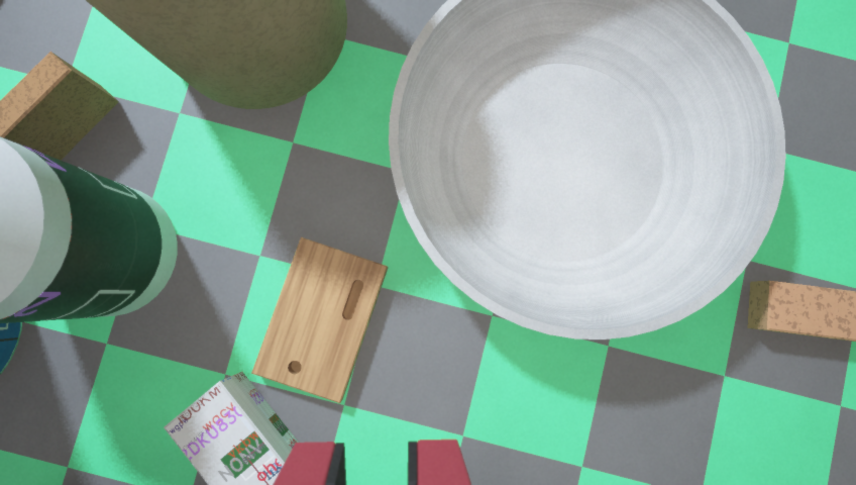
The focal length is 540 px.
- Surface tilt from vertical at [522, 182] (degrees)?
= 90
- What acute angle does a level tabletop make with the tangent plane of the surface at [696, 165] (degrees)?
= 38
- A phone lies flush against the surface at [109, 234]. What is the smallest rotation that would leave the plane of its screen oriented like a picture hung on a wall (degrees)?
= 0
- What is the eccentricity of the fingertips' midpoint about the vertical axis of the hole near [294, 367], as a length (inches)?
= 1.7
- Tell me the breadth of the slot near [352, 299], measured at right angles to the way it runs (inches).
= 0.2
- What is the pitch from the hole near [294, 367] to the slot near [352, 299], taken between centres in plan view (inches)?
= 1.5
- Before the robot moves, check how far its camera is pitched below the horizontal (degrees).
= 84
